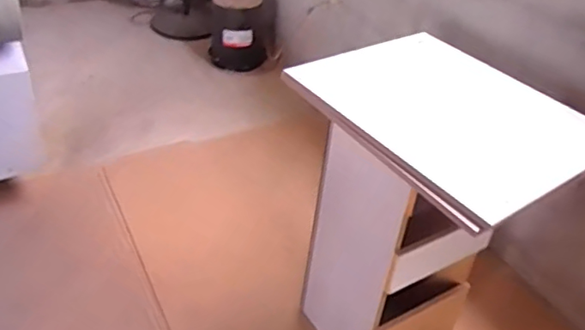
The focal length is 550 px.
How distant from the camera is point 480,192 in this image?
1128mm

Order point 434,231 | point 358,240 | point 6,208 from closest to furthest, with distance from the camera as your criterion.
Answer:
point 434,231
point 358,240
point 6,208

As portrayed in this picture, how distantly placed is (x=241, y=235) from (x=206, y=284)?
0.744ft

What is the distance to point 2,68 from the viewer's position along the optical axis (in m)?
1.881

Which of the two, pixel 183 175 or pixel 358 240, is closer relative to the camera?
pixel 358 240

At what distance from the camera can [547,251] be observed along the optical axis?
1.961 metres

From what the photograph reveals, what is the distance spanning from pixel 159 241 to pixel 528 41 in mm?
1489

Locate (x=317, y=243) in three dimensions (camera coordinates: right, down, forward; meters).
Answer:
(0.074, 0.227, 1.659)

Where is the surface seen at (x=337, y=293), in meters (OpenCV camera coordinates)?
(0.134, 0.376, 1.686)

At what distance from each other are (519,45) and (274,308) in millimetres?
1213

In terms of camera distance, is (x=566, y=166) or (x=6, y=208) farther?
(x=6, y=208)

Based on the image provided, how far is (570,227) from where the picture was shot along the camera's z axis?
1.885 m

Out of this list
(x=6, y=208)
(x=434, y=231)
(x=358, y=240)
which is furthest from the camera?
(x=6, y=208)

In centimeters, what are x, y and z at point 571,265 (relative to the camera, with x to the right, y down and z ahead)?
(94.0, 33.4, 190.4)

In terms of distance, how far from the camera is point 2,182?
6.977ft

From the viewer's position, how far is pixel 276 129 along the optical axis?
7.806 feet

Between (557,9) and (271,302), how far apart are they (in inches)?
52.06

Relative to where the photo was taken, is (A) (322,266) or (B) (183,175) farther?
(B) (183,175)

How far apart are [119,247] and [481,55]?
150.7 cm

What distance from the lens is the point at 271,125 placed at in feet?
7.836

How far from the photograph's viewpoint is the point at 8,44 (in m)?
1.865

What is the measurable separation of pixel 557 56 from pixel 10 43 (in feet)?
5.990

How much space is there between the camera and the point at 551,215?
1.934 m
